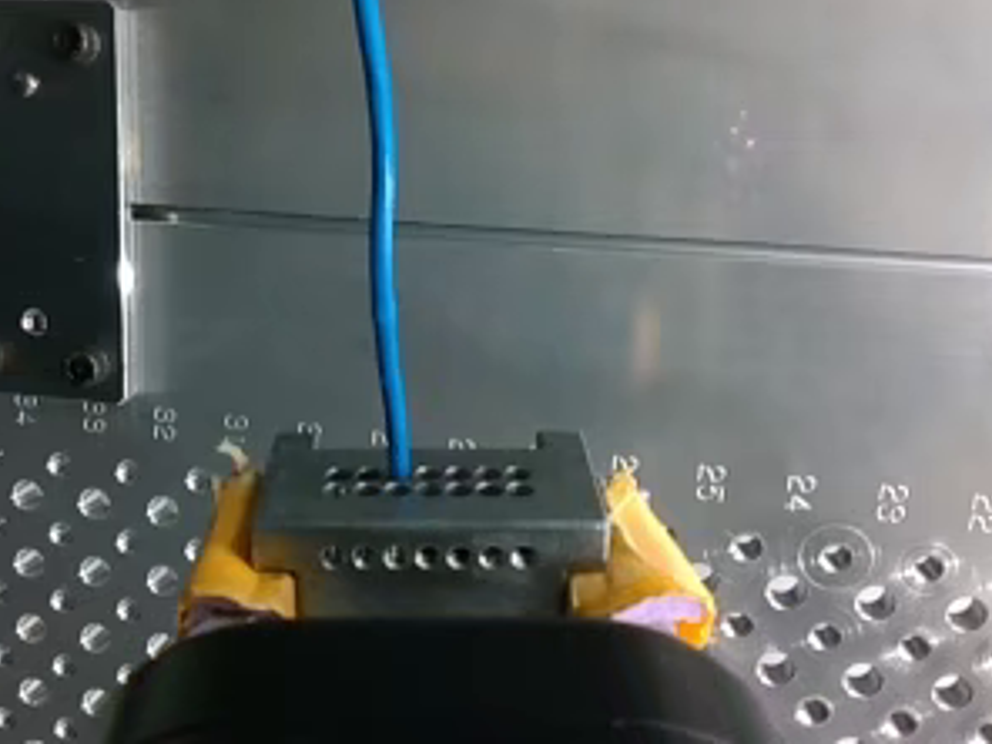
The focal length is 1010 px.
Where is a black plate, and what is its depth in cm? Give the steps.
Pixel: (38, 199)
Endpoints: (31, 1), (31, 393)
Span in pixels = 393 − 1 = 392 px
Real span ≈ 9.8 cm
Distance from the camera = focal length × real span / span in pixels = 1010 × 9.8 / 392 = 25.2 cm
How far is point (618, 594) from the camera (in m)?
0.114
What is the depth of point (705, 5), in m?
0.219
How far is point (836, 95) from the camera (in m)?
0.217
